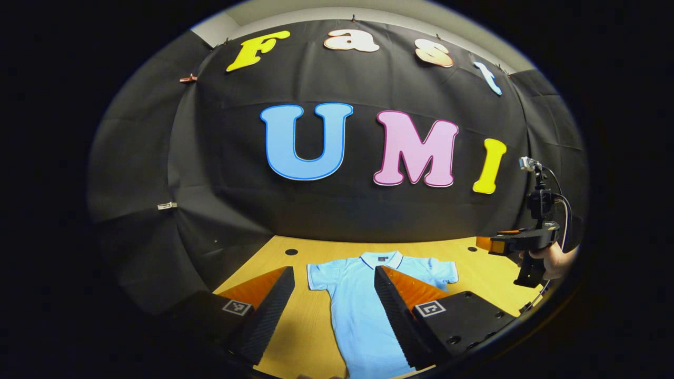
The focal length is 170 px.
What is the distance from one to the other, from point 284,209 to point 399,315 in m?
0.638

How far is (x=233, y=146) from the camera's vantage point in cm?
56.2

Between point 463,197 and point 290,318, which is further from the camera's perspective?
point 463,197

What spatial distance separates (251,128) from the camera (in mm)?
541

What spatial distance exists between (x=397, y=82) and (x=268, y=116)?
0.507 metres

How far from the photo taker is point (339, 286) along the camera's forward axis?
42.8 cm

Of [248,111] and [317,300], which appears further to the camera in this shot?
[248,111]

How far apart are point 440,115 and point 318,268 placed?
0.782 meters

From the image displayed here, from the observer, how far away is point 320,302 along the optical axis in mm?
361

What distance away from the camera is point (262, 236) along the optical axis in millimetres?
724

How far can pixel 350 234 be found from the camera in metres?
0.686

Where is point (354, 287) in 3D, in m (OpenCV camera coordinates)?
(0.053, 0.311, 0.421)

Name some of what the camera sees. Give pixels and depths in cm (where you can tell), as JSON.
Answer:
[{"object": "pale wooden bench", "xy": [473, 268]}, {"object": "light blue short-sleeved polo shirt", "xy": [363, 300], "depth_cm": 36.4}]

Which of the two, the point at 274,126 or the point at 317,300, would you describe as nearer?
the point at 317,300

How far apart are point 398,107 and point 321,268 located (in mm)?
692

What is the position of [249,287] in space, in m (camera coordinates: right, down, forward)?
(-0.067, 0.083, 0.099)

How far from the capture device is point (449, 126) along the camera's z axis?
1.642 feet

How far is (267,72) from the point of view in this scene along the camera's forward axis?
474 millimetres
